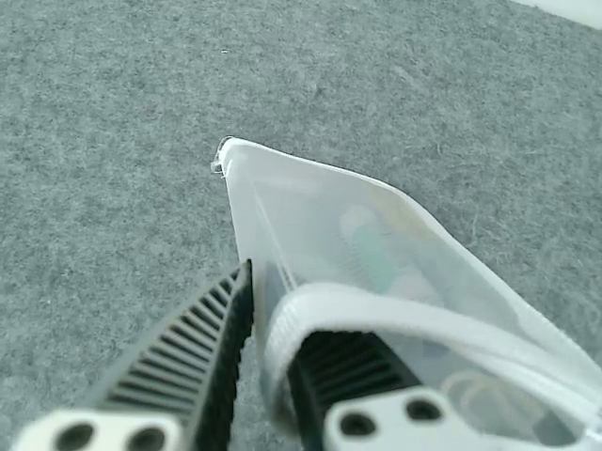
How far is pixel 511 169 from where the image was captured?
30.3 cm

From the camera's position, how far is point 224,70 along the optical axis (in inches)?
12.05

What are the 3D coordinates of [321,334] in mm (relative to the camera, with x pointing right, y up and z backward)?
(5, -26, -105)

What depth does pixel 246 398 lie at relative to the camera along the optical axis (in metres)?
0.24

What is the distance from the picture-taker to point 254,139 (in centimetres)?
29.1

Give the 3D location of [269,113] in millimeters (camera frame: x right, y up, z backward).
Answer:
(-22, 82, -299)

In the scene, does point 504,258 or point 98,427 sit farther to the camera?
point 504,258

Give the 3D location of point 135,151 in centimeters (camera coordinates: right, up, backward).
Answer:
(-10.8, 5.1, -28.0)

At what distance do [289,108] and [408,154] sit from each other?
0.297 feet

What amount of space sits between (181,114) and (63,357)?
0.550 feet

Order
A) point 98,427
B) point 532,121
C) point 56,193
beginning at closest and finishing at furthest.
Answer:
point 98,427, point 56,193, point 532,121

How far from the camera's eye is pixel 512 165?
0.998 ft

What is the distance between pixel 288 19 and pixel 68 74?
163 millimetres

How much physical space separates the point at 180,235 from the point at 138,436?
0.665 feet

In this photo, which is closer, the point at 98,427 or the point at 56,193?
the point at 98,427

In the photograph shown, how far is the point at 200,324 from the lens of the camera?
105mm

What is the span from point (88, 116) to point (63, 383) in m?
0.17

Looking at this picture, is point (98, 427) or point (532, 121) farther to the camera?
point (532, 121)

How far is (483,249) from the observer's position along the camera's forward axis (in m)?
0.28

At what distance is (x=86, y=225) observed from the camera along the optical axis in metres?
0.26

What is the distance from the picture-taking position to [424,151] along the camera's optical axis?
0.30 metres

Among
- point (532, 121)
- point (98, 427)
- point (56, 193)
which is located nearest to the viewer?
point (98, 427)
